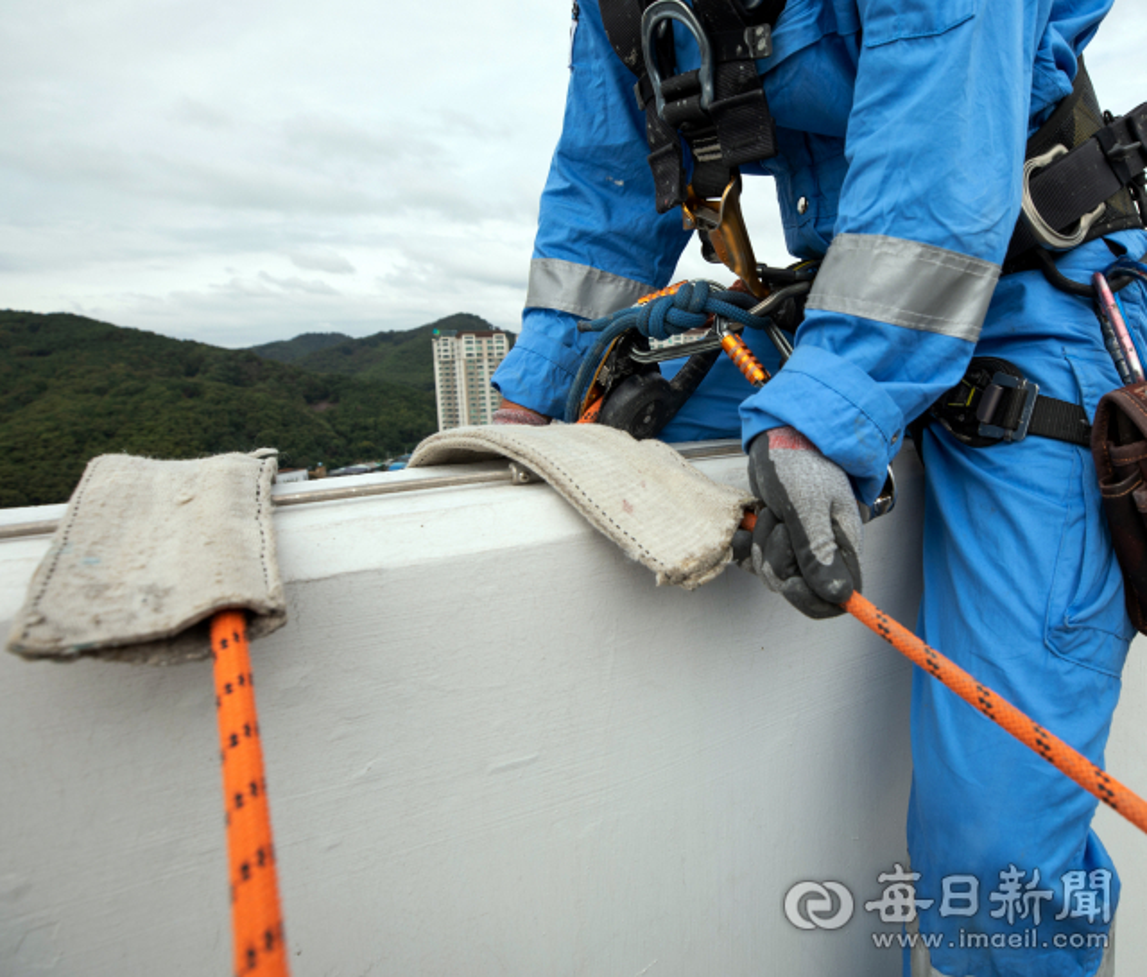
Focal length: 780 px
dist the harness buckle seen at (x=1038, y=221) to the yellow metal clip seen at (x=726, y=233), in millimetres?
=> 252 mm
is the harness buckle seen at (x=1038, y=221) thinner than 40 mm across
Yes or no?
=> No
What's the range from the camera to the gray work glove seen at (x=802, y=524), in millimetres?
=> 461 mm
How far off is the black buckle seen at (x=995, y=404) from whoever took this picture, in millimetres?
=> 565 mm
